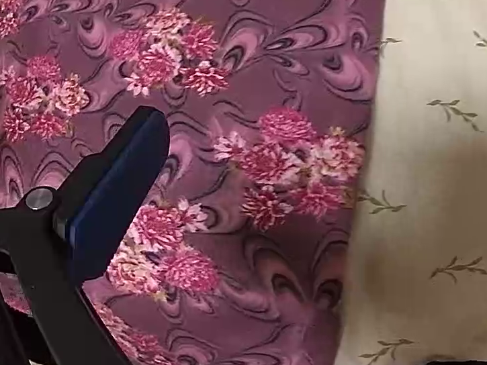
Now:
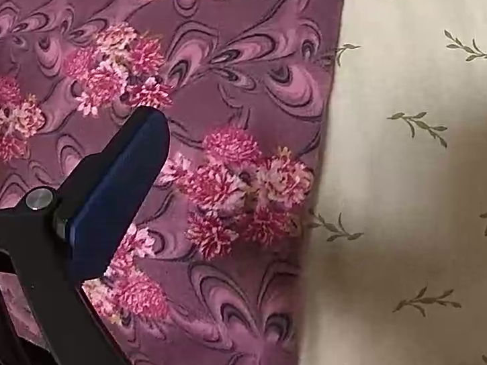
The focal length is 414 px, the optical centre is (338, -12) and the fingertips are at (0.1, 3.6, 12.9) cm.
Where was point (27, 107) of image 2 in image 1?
[68, 86]
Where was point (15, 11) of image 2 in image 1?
out of view
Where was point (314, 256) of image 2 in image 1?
[361, 227]
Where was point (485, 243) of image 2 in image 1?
out of view
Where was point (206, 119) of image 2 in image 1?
[261, 101]
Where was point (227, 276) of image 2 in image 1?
[280, 247]
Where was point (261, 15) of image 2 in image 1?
[313, 8]
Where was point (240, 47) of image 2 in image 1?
[293, 36]
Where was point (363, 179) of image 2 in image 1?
[406, 157]
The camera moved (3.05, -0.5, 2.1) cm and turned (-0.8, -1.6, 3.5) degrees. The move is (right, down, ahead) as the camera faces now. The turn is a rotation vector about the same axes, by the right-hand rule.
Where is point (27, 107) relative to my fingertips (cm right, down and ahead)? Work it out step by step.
Match in image 1: (68, 86)
Lens distortion: too large to triangulate
Depth by eye ≈ 16.9 cm
Right of the camera ≈ -16.8 cm
Down from the camera ≈ 6.4 cm
From the fingertips = (right, down, depth) − fingertips = (-16.8, 6.4, 16.9) − (0.1, 3.6, 12.9) = (-16.9, 2.8, 4.0) cm
Between the fingers? no
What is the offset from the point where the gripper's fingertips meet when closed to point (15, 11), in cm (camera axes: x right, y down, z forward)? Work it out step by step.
Match in image 1: out of view, so can't triangulate
Depth by eye ≈ 20.4 cm
Right of the camera ≈ -20.6 cm
Down from the camera ≈ 1.5 cm
From the fingertips = (right, down, depth) − fingertips = (-20.6, 1.5, 20.4) − (0.1, 3.6, 12.9) = (-20.7, -2.1, 7.5) cm
Between the fingers? no
